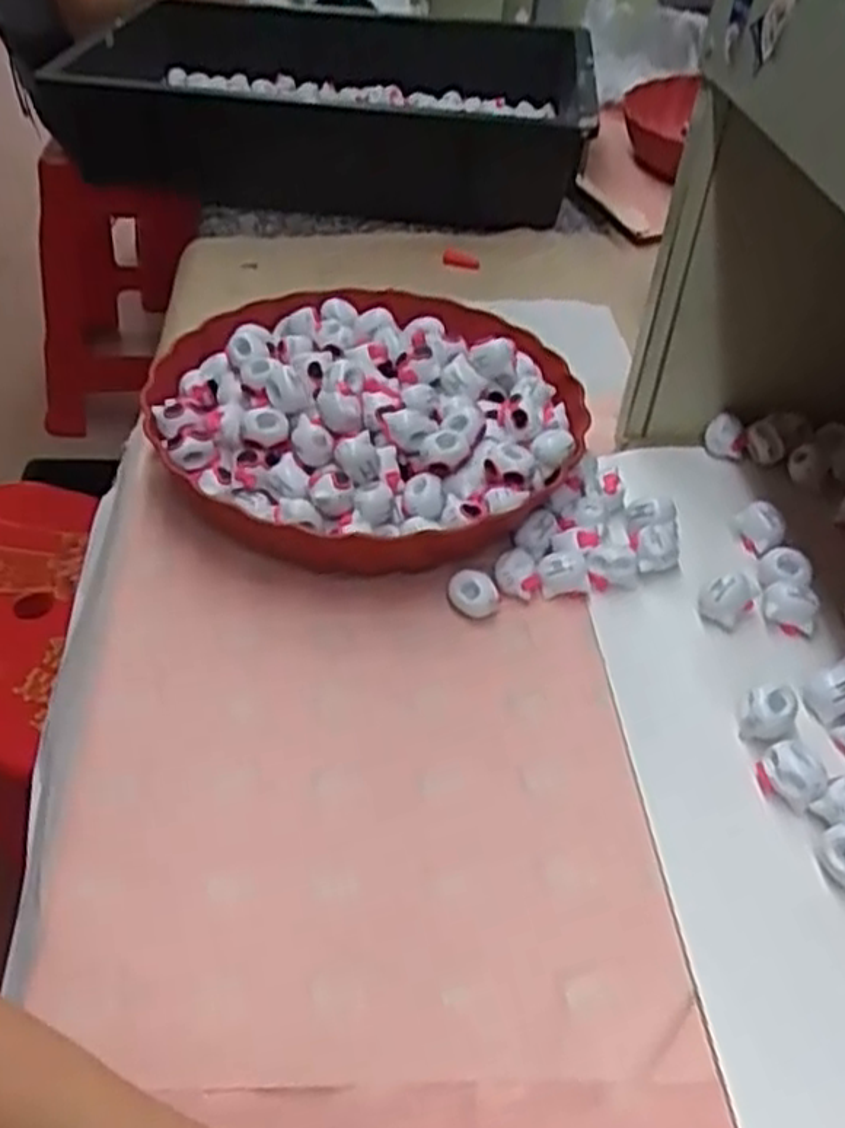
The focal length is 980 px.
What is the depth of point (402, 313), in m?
0.546
